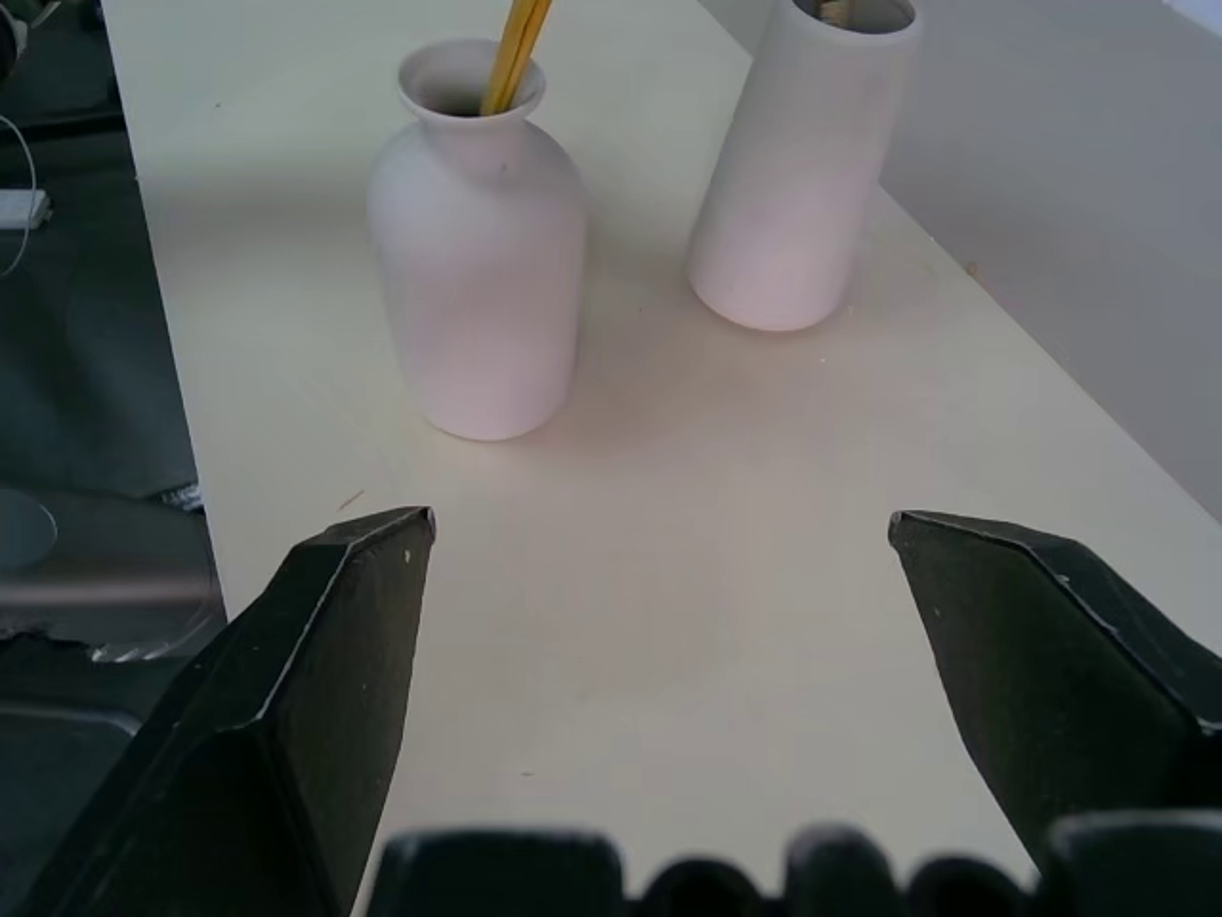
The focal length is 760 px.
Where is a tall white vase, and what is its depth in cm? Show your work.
Location: (802, 172)
Edges: (728, 135), (877, 178)
Size in the image = sqrt((877 - 728)^2 + (178 - 135)^2) = 155 px
True size: about 6.5 cm
Depth = focal length * true size / size in the image = 760 * 6.5 / 155 = 31.9 cm
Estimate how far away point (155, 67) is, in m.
0.45
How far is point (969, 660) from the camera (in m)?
0.09
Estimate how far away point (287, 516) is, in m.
0.29
